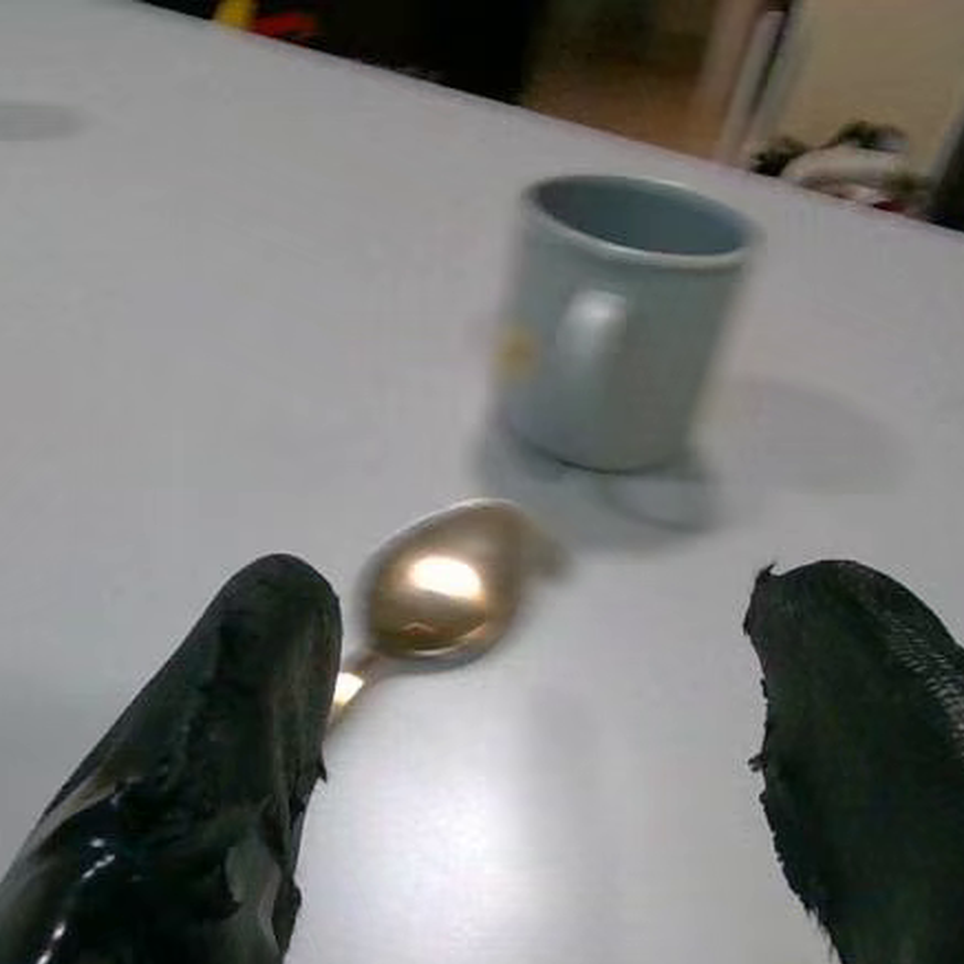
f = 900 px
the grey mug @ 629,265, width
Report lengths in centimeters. I'd say 7.0 centimetres.
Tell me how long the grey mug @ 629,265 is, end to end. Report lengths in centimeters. I'd guess 10.3 centimetres.
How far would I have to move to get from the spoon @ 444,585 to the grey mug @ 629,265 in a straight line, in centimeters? It comes to 10.6 centimetres.
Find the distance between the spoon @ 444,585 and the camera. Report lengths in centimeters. About 24.2 centimetres.
